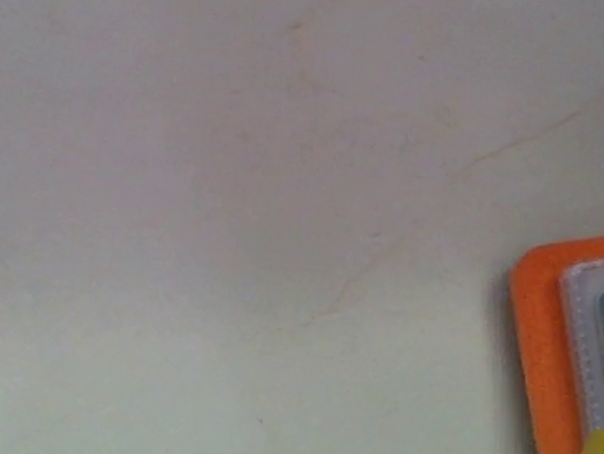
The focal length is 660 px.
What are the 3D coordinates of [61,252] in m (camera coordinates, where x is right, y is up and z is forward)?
(-0.048, -0.005, 0.128)

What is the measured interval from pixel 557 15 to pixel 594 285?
5.6cm

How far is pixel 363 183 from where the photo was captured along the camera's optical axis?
0.133 metres

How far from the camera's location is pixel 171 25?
0.133 m

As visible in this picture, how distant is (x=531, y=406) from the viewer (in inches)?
5.16

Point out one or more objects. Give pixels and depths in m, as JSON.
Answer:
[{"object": "small orange folding card holder", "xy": [544, 389], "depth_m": 0.131}]

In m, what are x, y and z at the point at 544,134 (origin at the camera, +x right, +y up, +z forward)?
(0.049, 0.019, 0.137)

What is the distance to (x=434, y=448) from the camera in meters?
0.130

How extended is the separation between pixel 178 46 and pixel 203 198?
0.105 feet

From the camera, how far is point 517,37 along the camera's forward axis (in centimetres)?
13.8

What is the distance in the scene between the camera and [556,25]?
0.138m

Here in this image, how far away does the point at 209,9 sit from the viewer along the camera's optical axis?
0.134 metres

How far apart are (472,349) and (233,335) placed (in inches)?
1.86

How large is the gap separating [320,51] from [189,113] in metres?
0.030

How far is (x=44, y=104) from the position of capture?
13.0 cm
